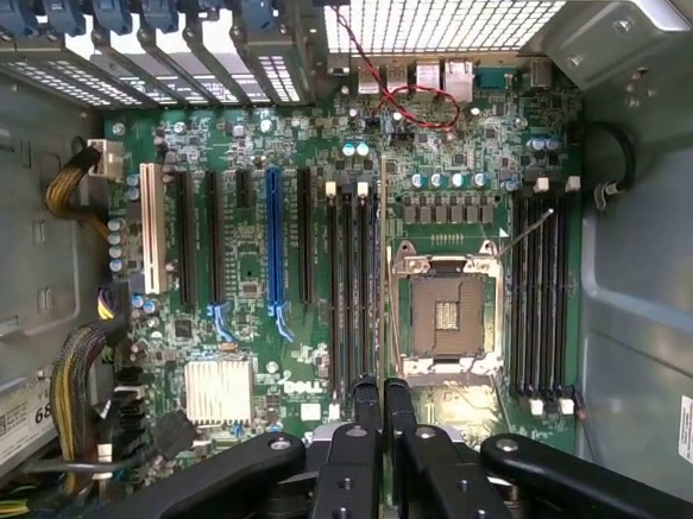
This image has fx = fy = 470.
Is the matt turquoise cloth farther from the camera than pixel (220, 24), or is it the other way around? can't see any matt turquoise cloth
